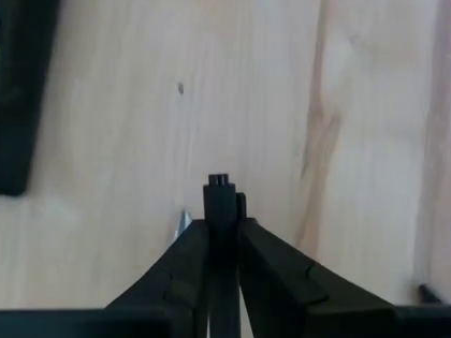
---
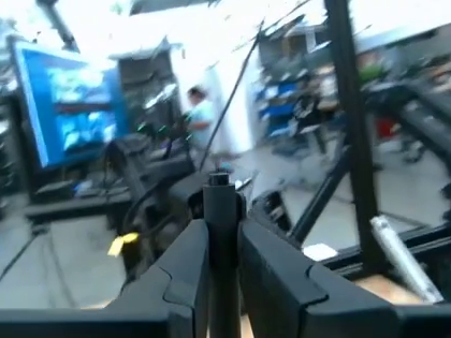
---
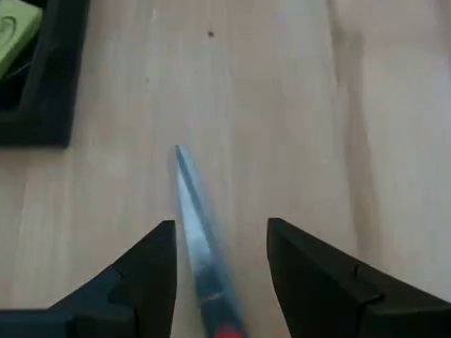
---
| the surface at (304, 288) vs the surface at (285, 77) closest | surface at (304, 288) |
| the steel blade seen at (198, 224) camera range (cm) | 14.1 |
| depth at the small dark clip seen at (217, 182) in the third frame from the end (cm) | 10.5 |
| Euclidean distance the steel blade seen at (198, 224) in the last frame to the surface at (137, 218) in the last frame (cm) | 2.5 |
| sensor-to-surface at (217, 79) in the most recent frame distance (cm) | 15.9 |
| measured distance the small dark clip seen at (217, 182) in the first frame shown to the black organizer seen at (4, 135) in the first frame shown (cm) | 9.8 |
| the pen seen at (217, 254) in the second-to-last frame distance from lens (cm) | 10.2 |
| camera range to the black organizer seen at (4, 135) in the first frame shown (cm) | 13.7 |
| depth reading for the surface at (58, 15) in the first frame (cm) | 15.0 |
